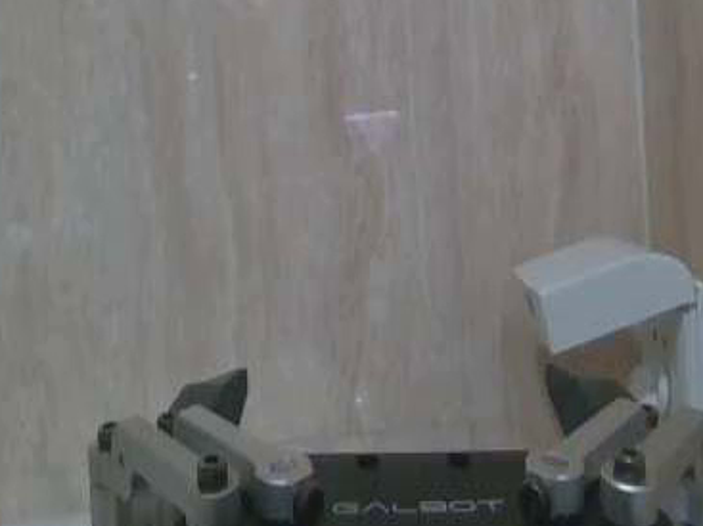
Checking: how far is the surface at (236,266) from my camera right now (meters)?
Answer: 0.536 meters or so.
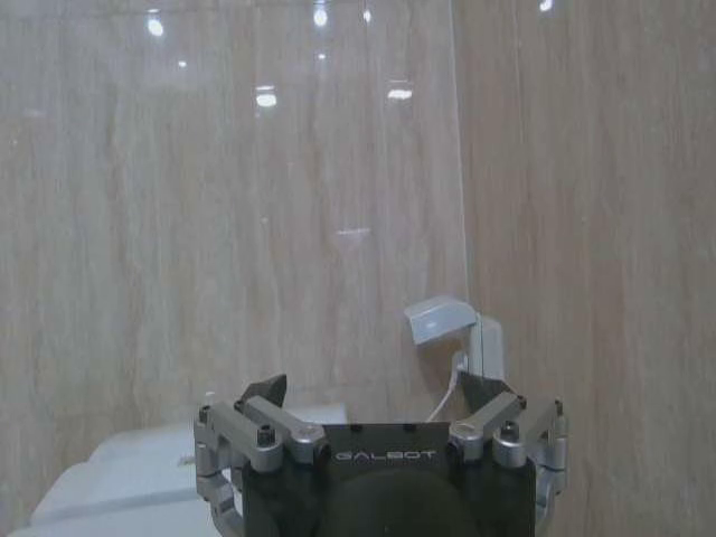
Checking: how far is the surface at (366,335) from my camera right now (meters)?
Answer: 0.690 meters or so.
